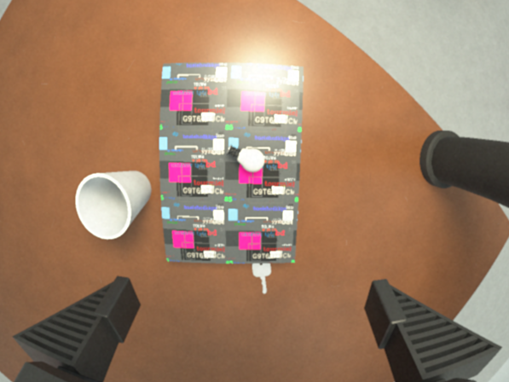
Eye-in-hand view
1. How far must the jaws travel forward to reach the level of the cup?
about 181 millimeters
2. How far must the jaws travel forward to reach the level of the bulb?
about 196 millimeters
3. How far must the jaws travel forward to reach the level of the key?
about 206 millimeters
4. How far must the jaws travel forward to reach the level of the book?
about 208 millimeters
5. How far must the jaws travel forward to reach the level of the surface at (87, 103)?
about 236 millimeters
